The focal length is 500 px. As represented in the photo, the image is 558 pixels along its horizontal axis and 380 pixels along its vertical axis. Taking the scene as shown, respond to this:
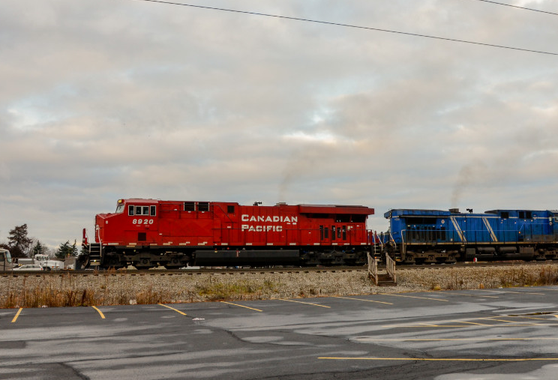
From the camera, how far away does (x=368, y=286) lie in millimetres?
25210

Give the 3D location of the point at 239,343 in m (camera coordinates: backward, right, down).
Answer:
(-10.86, -0.84, 3.33)

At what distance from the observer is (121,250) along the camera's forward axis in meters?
31.1

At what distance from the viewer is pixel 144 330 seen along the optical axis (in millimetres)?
12846

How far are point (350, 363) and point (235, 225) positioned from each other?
25.0 metres

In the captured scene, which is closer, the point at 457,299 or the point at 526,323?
the point at 526,323

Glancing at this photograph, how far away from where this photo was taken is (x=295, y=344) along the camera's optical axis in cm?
1064

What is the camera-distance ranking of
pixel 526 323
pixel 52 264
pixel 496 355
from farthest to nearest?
pixel 52 264 > pixel 526 323 > pixel 496 355

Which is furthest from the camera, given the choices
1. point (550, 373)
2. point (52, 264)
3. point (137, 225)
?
point (52, 264)

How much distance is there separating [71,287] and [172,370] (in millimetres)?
15522

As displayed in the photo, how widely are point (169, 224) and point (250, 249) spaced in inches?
212

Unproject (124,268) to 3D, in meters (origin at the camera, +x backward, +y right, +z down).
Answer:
(-30.32, -9.03, 4.67)

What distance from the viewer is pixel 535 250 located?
129 ft

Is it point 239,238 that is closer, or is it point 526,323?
point 526,323

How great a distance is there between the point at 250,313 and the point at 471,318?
671cm

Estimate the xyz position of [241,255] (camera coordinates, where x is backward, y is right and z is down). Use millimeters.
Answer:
(-32595, -2405, 4234)

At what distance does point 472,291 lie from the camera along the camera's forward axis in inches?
898

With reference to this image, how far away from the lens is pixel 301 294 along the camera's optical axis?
22367 millimetres

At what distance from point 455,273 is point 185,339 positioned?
21805mm

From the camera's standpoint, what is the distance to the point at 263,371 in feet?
27.4

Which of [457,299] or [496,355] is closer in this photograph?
[496,355]

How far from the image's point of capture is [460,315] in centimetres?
1467

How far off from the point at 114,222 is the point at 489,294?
21565 mm
